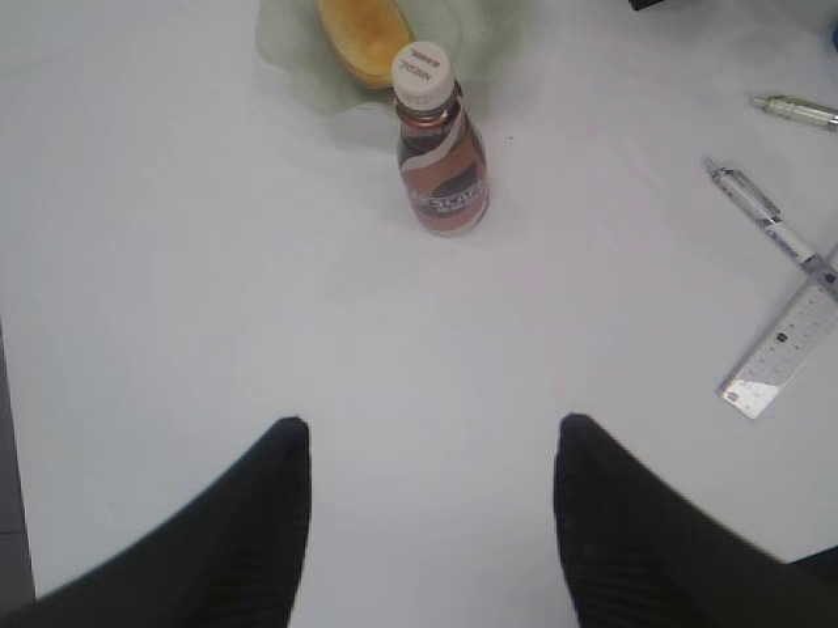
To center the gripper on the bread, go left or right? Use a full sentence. The bread is positioned to the gripper's left.
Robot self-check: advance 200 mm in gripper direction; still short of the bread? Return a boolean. True
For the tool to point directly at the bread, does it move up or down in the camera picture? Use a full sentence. Judging by the wrist camera, the tool tip reaches alignment with the bread by moving up.
